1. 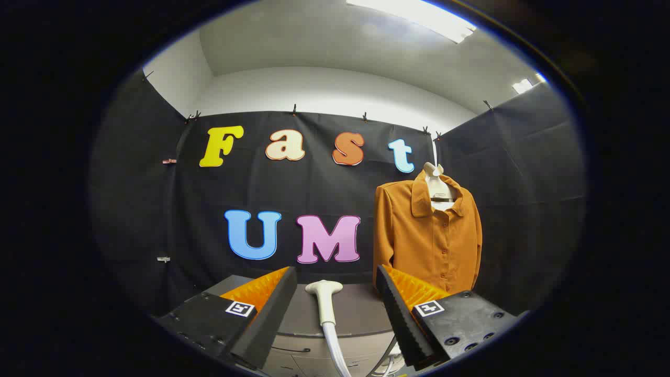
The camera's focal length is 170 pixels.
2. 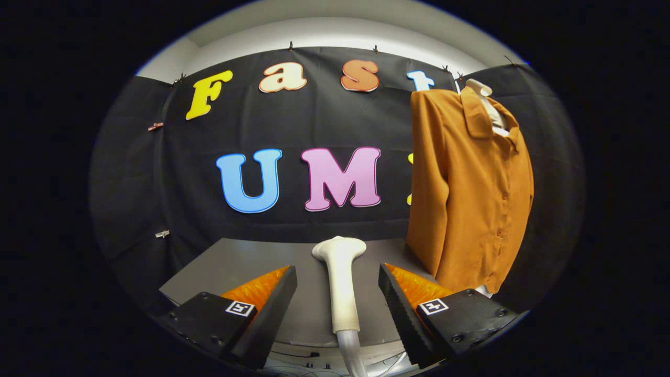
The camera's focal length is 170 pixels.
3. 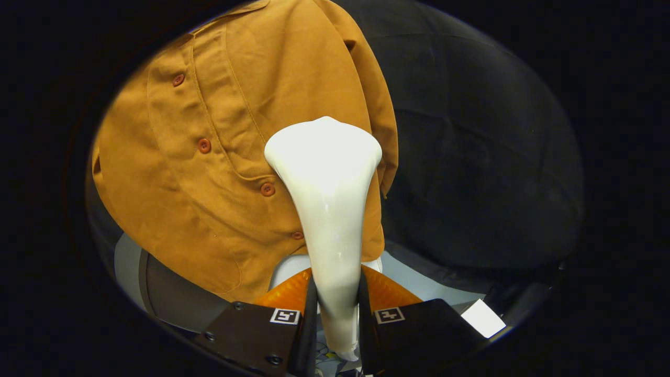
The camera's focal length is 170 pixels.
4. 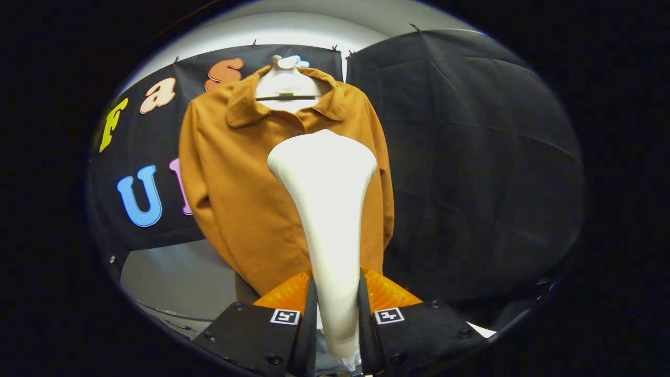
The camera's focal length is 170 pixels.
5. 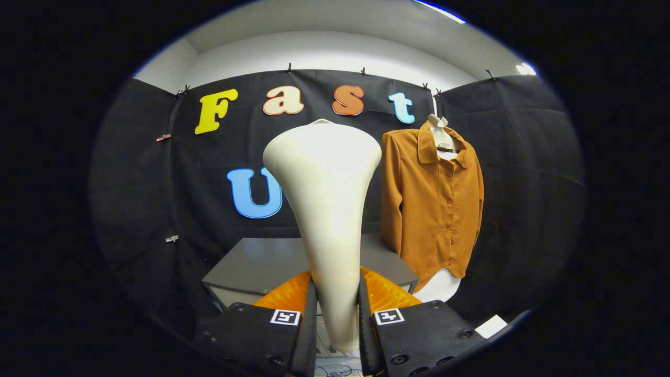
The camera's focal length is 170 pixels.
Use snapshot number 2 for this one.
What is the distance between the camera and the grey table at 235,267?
about 29.2 cm
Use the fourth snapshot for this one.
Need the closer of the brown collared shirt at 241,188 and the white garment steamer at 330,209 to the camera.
the white garment steamer
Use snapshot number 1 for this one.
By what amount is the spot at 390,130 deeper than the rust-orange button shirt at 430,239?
about 79.0 cm
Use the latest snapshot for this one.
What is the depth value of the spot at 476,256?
about 75.9 cm
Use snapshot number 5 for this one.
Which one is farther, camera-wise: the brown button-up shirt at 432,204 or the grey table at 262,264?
the brown button-up shirt
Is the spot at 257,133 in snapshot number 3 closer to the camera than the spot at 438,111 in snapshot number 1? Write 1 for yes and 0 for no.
1
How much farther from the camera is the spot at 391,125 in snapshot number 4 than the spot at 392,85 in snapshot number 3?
33.2 cm
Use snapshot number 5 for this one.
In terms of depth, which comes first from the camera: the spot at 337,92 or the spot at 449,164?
the spot at 449,164
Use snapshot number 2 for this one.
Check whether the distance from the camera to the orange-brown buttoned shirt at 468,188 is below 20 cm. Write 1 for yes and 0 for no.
0
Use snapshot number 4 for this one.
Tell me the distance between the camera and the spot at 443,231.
about 66.1 cm
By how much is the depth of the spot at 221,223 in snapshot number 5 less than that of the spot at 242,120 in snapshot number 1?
13.1 cm
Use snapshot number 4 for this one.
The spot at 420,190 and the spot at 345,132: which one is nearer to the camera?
the spot at 345,132
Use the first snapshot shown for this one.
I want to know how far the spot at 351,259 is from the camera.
about 91.6 cm
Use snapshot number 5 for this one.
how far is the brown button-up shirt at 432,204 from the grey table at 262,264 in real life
about 52.0 cm
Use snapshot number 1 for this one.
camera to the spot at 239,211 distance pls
about 81.2 cm
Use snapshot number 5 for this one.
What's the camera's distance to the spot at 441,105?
about 113.5 cm
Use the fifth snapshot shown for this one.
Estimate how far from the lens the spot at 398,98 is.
about 102.2 cm
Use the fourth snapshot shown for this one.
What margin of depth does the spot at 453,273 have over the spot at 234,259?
about 35.9 cm
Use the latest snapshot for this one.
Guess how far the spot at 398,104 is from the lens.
about 102.5 cm
